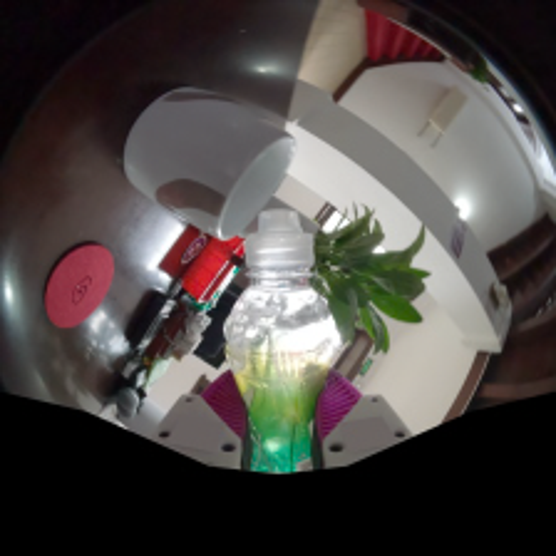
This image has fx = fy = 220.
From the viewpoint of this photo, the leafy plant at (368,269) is 0.471 m away.
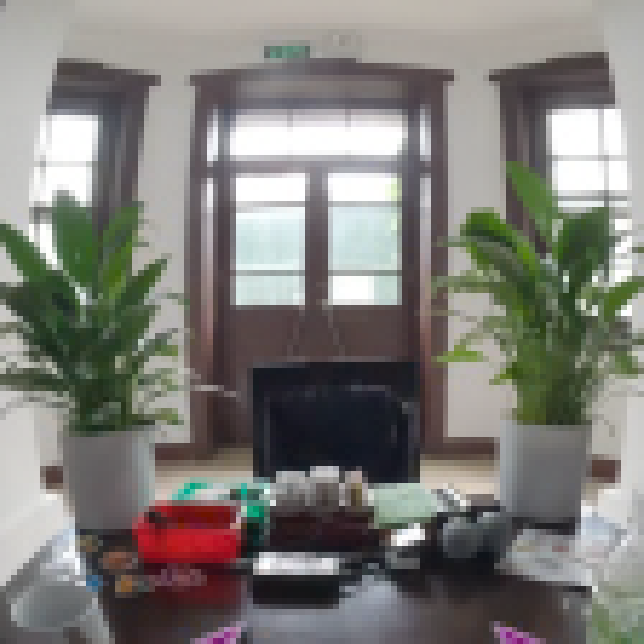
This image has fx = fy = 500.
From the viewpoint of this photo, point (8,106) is 1.202 m away.
